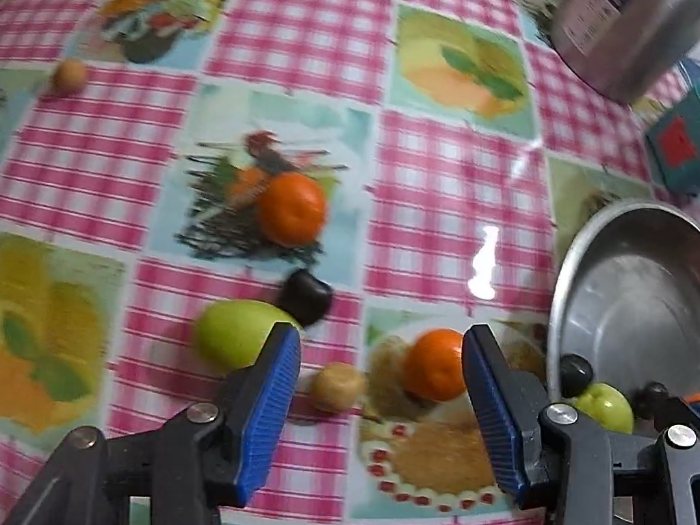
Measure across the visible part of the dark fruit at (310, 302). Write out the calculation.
Real size: about 2.6 cm
Edge pixels: (284, 281), (326, 315)
Size in the image = sqrt((326 - 284)^2 + (315 - 281)^2) = 54 px
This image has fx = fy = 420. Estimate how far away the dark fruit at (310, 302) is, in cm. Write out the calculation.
Distance from the camera = focal length * real size / size in the image = 420 * 2.6 / 54 = 20.2 cm
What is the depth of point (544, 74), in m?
0.33
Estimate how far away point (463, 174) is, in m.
0.27
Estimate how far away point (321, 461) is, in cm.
18.4
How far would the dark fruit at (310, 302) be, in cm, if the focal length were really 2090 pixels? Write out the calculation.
Distance from the camera = focal length * real size / size in the image = 2090 * 2.6 / 54 = 100.6 cm
